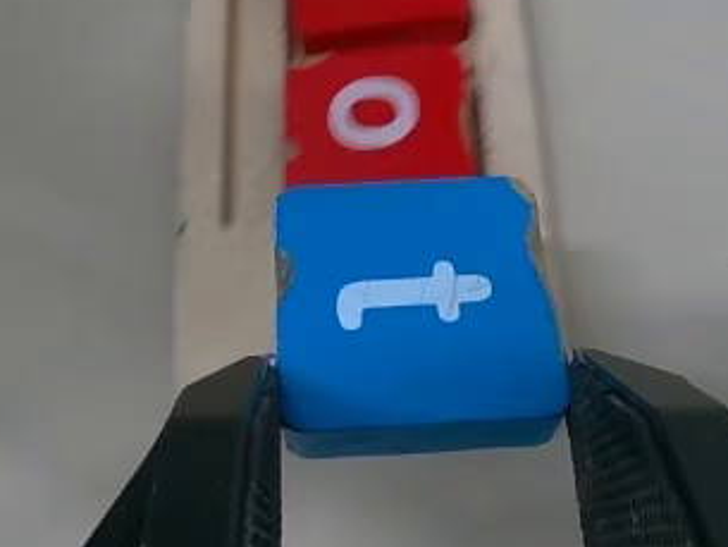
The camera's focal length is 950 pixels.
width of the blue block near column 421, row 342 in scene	2.9 cm.
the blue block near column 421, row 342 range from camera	9.8 cm.
